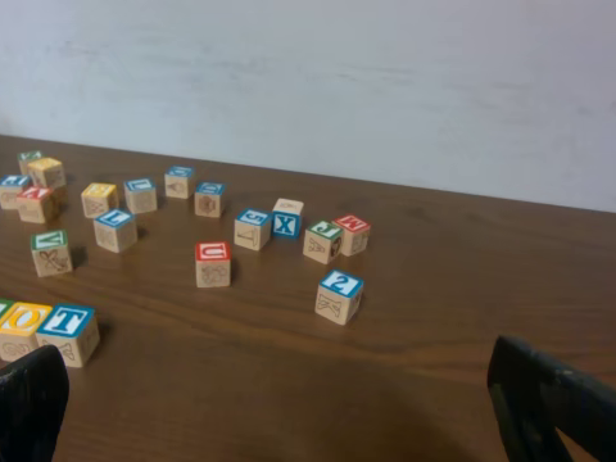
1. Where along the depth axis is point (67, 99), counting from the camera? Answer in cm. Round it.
Roughly 60 centimeters
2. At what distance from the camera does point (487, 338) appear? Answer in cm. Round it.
Roughly 36 centimeters
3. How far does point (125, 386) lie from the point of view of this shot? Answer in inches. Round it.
Roughly 11 inches
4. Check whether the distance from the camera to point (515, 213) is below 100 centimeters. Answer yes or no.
Yes
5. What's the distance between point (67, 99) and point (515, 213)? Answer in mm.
Roughly 664 millimeters
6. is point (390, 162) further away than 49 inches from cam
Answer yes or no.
No
